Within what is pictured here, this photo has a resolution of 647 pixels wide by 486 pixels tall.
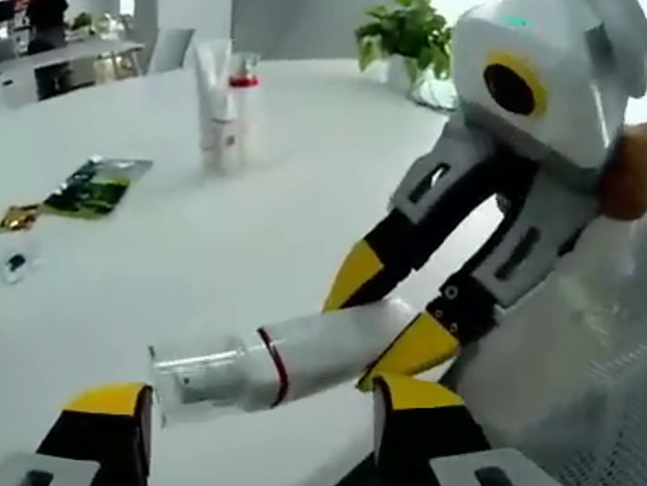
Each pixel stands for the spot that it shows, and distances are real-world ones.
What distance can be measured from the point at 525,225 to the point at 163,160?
49.5cm

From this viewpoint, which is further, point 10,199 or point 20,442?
point 10,199

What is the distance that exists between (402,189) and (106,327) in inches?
9.86

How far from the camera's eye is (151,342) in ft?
0.79

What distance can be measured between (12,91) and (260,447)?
2371mm

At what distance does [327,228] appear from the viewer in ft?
1.30

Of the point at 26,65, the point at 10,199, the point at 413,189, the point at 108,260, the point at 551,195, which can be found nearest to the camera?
the point at 551,195

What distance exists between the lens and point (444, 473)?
0.06 metres

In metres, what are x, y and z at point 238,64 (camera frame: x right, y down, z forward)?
(-0.109, -0.243, 0.413)

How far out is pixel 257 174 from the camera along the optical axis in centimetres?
47.3

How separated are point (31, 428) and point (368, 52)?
1.28 m

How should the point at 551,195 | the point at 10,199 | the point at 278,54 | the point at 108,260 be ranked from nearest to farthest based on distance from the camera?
the point at 551,195, the point at 108,260, the point at 10,199, the point at 278,54

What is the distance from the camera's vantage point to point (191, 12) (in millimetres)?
2216

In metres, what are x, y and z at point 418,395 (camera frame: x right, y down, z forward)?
(0.031, 0.047, 0.098)

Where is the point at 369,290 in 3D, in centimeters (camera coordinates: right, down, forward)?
(2.2, 2.2, 16.0)

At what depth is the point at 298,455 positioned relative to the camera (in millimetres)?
196

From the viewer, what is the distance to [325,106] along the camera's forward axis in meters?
0.80

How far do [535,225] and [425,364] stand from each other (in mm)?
73

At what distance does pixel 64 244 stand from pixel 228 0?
3017 millimetres

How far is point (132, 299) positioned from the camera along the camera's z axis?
26.9 centimetres

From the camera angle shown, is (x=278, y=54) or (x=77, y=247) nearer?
(x=77, y=247)

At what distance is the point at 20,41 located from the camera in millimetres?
2258

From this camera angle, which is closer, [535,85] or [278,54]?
[535,85]
